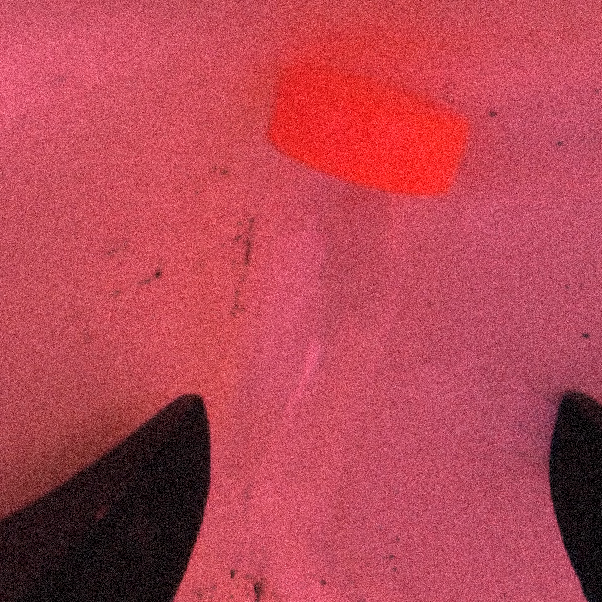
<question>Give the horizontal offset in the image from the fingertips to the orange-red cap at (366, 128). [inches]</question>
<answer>left: 0.1 inches</answer>
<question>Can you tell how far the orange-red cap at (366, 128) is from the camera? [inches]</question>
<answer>about 3.8 inches</answer>
